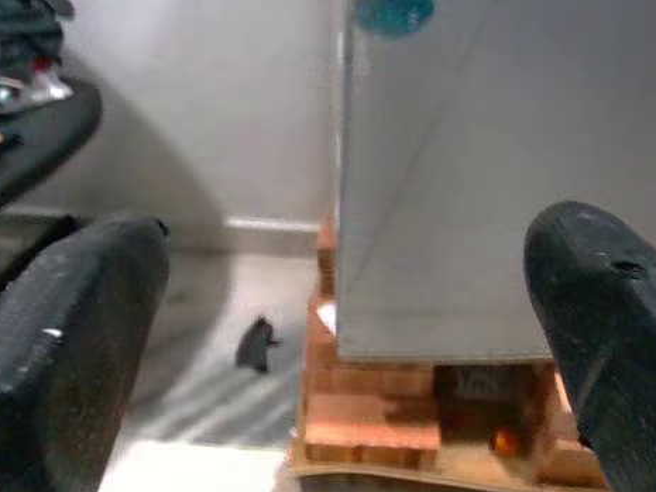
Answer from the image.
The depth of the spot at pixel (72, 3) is 0.957 m.
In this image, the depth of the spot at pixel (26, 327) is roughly 0.062 m.
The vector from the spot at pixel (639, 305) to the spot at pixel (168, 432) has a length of 0.947 m.
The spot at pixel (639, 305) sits 0.071 m from the camera.
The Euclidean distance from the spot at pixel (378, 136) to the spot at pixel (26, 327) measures 0.524 m.
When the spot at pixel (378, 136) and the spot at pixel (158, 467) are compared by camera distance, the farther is the spot at pixel (158, 467).
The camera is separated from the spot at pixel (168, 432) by 0.924 m.
